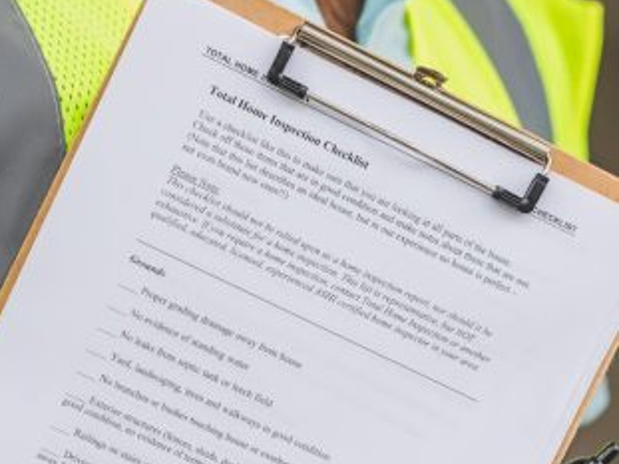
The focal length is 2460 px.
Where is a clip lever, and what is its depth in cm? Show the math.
Location: (418, 92)
Endpoints: (281, 44), (548, 182)
Apparent size = √((548 - 281)² + (182 - 44)²) = 301 px
Physical size ≈ 11.8 cm
Depth = focal length × physical size / apparent size = 2460 × 11.8 / 301 = 96.4 cm
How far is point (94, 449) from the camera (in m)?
0.969
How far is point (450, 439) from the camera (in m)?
0.970
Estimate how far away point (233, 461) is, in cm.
96.7
